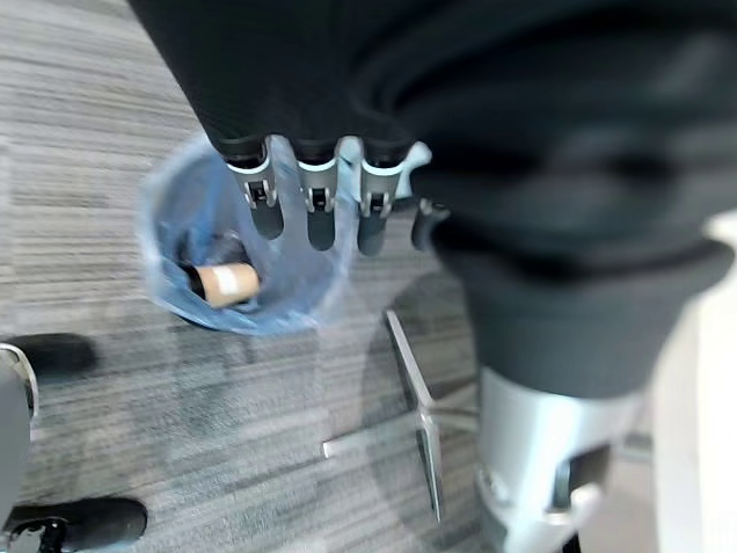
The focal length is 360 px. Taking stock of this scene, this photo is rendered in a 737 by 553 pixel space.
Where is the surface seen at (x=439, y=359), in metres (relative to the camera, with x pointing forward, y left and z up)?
(0.773, -0.155, -0.182)

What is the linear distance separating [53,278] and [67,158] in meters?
0.176

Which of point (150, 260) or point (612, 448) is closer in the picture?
point (612, 448)

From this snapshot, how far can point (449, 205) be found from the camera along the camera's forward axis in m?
0.065

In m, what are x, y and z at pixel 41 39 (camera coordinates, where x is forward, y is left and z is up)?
(0.555, 0.480, 0.346)

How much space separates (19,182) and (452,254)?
0.675 m

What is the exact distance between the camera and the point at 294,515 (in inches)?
23.35

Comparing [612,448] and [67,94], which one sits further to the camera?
[67,94]

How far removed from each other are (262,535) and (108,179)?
0.601m

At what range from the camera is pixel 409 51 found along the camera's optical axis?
52 millimetres

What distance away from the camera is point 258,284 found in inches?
21.98

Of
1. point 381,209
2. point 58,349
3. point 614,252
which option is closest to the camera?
point 614,252

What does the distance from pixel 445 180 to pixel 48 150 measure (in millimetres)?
682

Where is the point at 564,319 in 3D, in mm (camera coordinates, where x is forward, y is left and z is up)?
(55, -30, -7)

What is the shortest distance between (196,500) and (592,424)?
2.119 ft

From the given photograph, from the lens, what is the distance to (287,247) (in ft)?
1.837

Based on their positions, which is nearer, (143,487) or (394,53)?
(394,53)

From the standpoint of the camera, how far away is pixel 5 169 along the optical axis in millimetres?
508

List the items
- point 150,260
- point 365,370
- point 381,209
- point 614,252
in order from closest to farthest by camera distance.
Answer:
point 614,252
point 381,209
point 150,260
point 365,370

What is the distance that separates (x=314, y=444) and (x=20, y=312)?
461 millimetres

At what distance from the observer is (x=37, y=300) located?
49.4 cm

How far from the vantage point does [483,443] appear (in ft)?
0.278

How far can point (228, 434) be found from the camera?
571 millimetres
